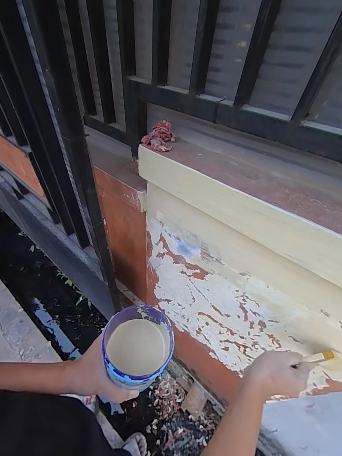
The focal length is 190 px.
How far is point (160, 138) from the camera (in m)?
0.428
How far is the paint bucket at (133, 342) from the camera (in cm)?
35.0
